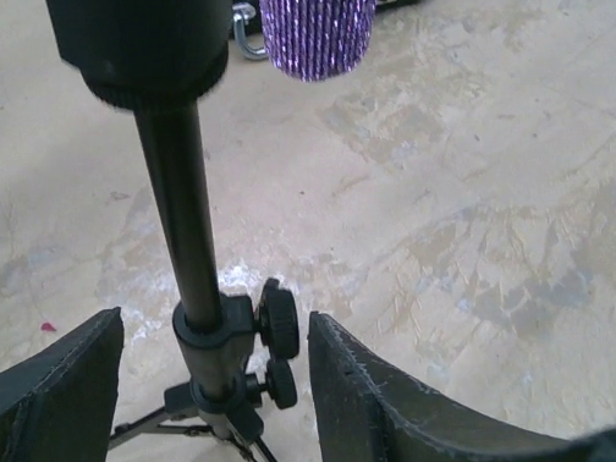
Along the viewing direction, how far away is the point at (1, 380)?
88 millimeters
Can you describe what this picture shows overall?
A black stand with a pole, adjustment knobs and spread legs stands on a pale, stained floor. A sparkly purple object is partly visible at the top edge. Dark gripper fingers reach in from the lower left and lower right.
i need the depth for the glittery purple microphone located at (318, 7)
153 millimeters
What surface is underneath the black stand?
A pale, stained floor
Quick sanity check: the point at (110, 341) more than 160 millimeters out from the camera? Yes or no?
No
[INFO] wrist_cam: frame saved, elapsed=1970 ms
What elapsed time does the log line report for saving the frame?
The log line reports an elapsed time of 1970 ms.
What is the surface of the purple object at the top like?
It is shiny and sparkly, with a ridged, bumpy texture.
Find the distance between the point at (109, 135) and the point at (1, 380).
341 millimeters
